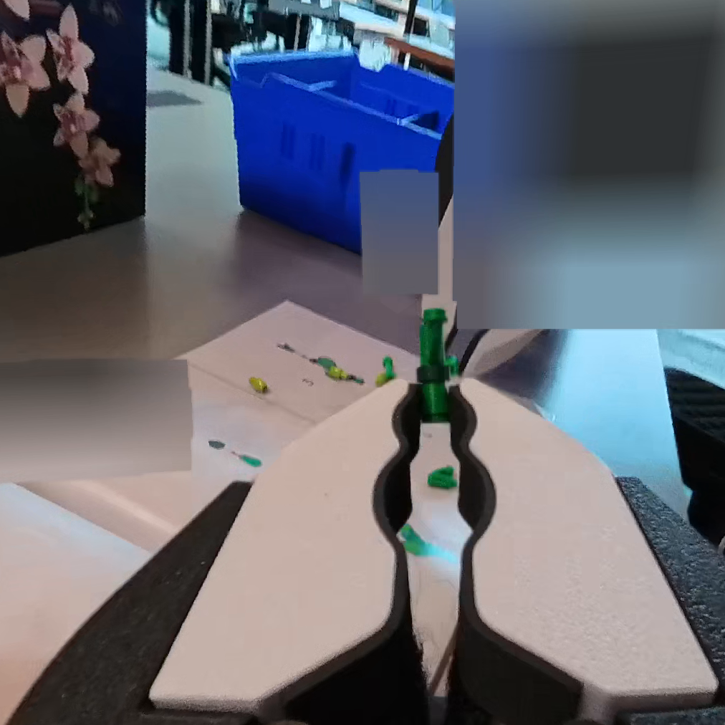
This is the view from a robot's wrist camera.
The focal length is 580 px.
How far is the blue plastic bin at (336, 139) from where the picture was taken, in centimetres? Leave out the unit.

41.9

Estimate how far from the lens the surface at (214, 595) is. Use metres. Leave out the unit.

0.076

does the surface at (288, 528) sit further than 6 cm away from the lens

Yes.

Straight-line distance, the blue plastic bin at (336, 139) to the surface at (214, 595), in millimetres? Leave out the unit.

387

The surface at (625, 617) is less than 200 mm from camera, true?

Yes.

